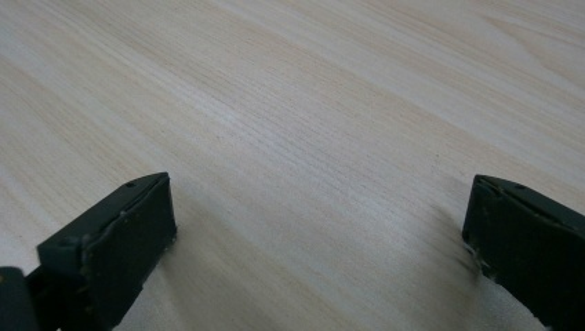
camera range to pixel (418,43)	139 mm.
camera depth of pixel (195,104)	124 mm.
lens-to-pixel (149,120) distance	120 mm.
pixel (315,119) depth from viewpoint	120 mm.
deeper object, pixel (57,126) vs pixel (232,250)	Pixel (57,126).
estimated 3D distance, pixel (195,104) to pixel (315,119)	50 mm.
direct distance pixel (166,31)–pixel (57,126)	64 mm.
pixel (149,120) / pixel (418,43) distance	124 mm.
